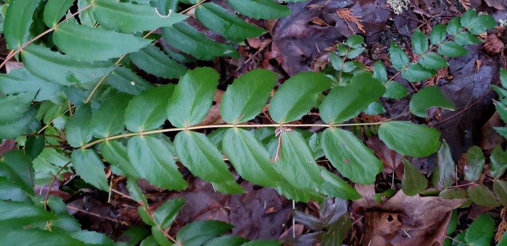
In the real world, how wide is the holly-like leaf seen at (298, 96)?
That'd be about 1.2in.
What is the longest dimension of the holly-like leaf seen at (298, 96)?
I'd guess 2.1in.
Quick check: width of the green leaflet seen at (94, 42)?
It measures about 1.0in.
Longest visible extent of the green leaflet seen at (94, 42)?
Roughly 2.8in.
